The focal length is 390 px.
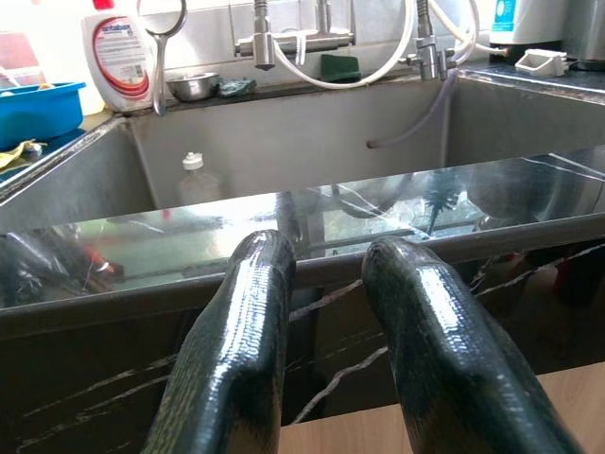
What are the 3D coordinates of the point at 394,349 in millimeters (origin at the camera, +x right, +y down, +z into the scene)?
(20, 27, 83)

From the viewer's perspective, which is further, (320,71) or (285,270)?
(320,71)

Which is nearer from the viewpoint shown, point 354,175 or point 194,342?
point 194,342

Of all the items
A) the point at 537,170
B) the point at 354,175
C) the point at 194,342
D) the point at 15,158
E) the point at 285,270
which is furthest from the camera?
the point at 354,175

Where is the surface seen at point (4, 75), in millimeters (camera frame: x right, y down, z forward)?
(-437, -218, 554)

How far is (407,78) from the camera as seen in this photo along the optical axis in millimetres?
605

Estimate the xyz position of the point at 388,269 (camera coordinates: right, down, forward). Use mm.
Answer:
(19, 10, 85)

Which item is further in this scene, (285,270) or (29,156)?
(29,156)

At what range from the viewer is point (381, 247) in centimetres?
9.4

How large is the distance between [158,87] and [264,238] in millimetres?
558

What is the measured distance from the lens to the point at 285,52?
22.60 inches

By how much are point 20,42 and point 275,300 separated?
68.7 cm

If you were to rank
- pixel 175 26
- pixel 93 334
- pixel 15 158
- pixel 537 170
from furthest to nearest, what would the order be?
pixel 175 26 → pixel 15 158 → pixel 537 170 → pixel 93 334

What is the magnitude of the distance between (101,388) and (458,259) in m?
0.165

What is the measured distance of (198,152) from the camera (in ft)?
2.009

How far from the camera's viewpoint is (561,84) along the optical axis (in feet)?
1.344

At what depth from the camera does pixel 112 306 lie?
0.151m

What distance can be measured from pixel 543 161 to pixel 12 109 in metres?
0.494

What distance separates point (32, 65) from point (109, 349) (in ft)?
1.936

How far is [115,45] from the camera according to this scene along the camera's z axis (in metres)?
0.533

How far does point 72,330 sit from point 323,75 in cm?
54.7

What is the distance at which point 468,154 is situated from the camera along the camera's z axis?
1.921 ft

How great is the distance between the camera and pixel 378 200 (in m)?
0.198
